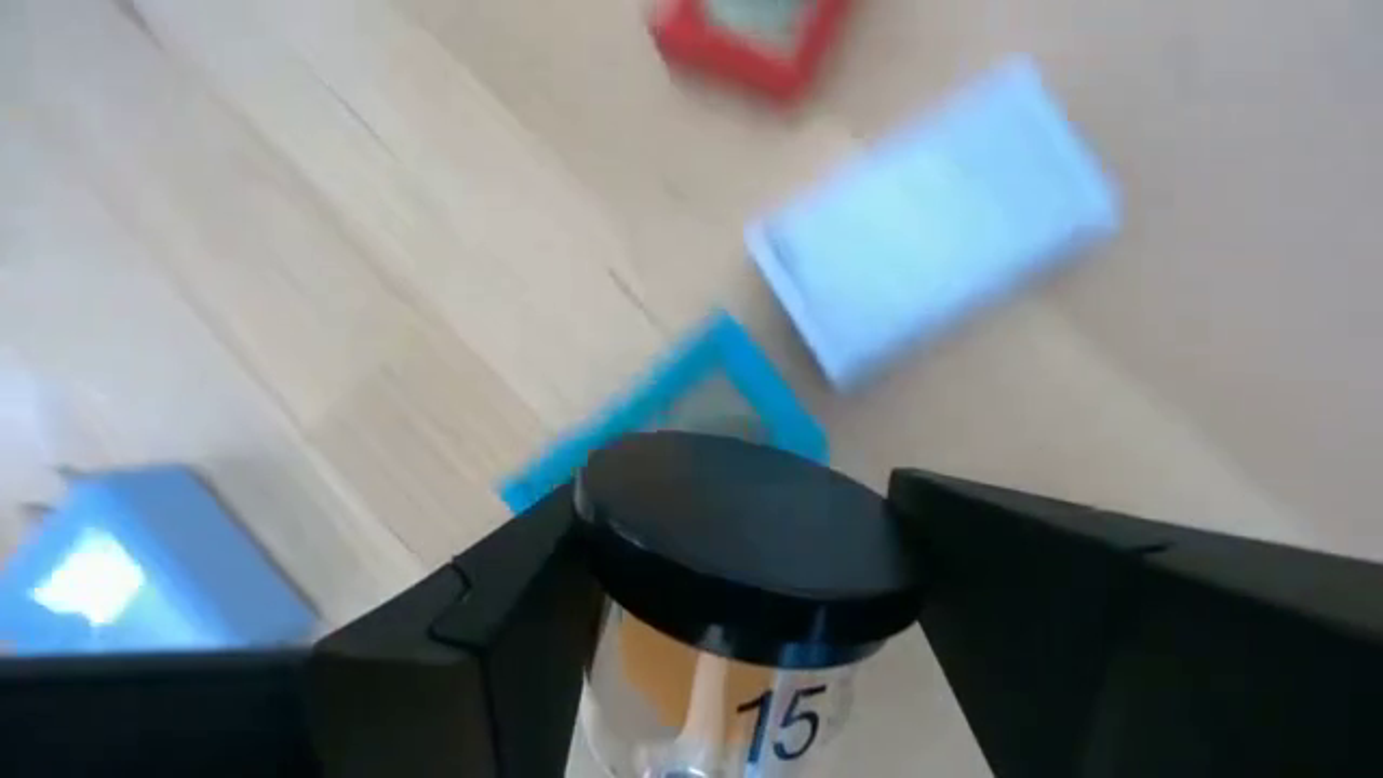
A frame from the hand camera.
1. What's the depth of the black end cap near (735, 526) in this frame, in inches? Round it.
About 3 in from the camera.
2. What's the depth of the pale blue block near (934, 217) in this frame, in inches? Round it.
About 5 in from the camera.
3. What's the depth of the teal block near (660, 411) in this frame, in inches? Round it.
About 6 in from the camera.
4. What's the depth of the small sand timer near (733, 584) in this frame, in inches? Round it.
About 3 in from the camera.
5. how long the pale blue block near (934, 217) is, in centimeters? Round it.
6 cm or so.
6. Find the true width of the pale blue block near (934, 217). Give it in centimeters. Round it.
Something like 4 cm.
